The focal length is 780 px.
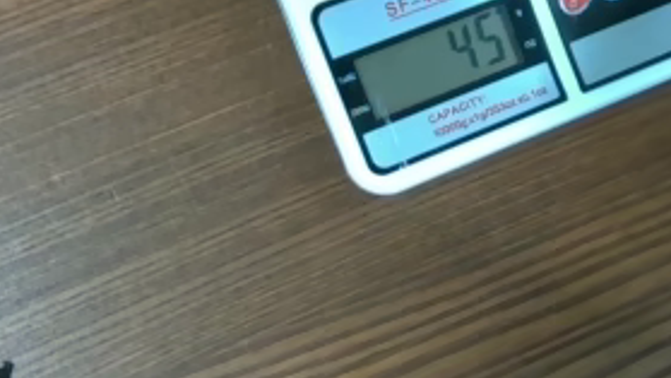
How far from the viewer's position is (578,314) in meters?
0.26

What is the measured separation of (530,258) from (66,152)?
152 mm

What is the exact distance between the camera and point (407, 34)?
23.7 cm

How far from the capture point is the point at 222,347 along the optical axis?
250mm

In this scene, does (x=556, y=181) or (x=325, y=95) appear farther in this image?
(x=556, y=181)

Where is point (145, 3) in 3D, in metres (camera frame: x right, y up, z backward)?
(-0.061, 0.060, -0.255)

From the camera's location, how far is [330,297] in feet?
0.83

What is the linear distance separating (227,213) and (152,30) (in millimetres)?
64

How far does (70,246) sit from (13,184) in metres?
0.03

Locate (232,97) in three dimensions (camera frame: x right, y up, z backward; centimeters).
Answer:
(-3.3, 3.0, -25.4)

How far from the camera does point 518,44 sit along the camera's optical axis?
0.24 metres

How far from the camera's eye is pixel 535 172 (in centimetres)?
25.8

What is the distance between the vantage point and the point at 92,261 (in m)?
0.25

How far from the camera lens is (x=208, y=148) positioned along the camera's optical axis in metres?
0.25

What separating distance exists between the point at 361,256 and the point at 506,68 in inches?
2.97

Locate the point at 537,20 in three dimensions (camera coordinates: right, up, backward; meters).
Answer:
(0.064, 0.053, -0.241)

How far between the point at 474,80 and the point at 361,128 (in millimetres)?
39

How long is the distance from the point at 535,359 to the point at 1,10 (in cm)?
20.4

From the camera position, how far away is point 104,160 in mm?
251
